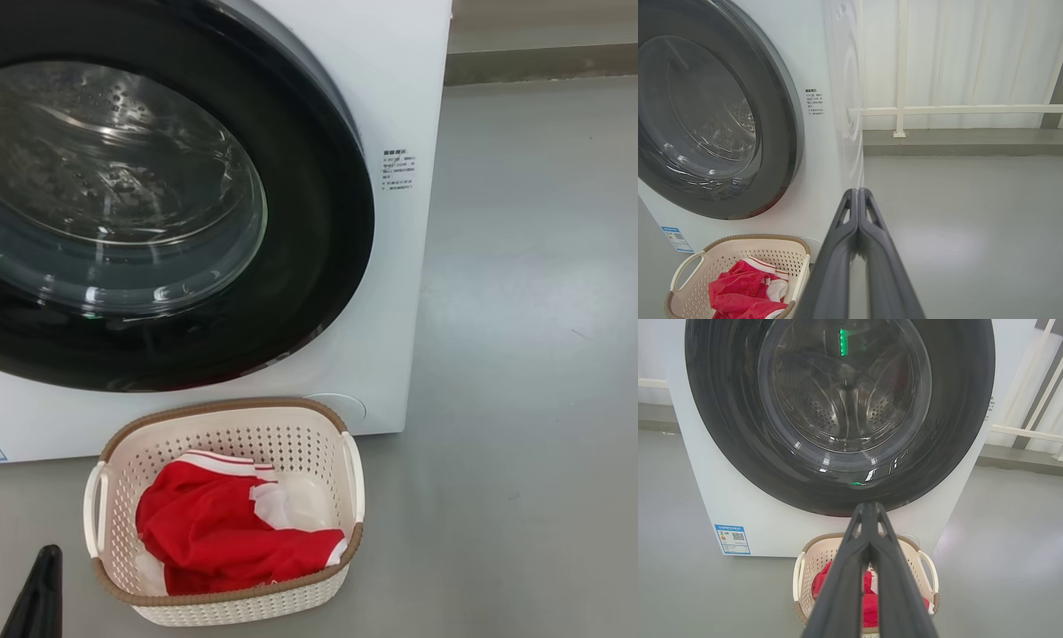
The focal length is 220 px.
Operator: Guess how far the basket at (803, 571) is from the lens. Measure in centimeters.
Robot: About 45.9 centimeters.
Operator: whether pixel (970, 368) is farther from the viewer than pixel (831, 462)
Robot: No.
Operator: How far off is pixel (940, 476) from whoever took this picture? Measure in centimeters.
Robot: About 40.9 centimeters.
Operator: What is the depth value of pixel (693, 352)? Measure in centimeters.
Robot: About 30.5 centimeters.
